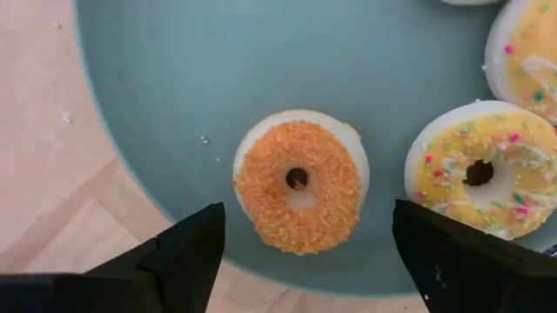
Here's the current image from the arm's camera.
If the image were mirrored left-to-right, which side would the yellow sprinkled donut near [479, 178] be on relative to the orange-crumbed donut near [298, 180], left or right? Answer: left
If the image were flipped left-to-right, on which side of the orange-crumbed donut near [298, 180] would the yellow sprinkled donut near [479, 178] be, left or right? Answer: left
